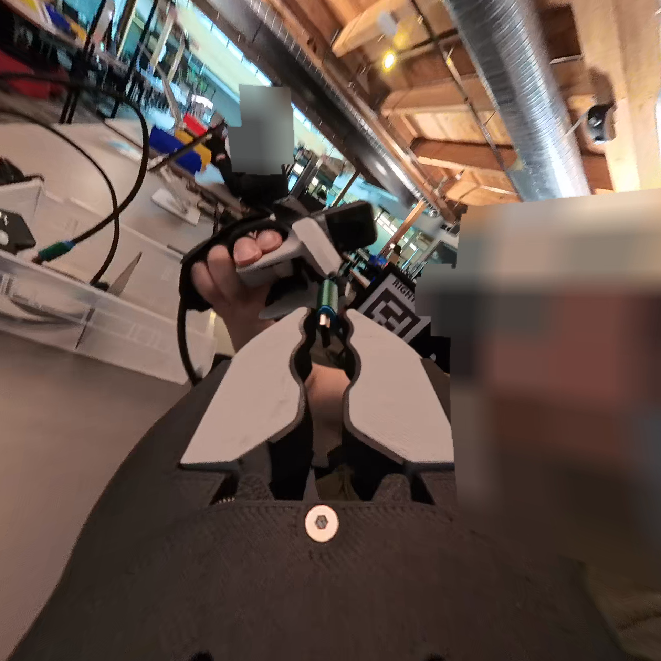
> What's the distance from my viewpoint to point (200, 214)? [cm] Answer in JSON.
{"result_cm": 125.2}
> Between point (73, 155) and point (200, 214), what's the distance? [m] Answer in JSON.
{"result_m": 0.442}
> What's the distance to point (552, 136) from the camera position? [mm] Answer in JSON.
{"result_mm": 2404}
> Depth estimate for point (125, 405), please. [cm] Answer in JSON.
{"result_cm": 33.3}
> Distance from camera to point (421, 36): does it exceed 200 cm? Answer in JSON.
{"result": true}
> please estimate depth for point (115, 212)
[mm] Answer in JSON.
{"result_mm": 361}
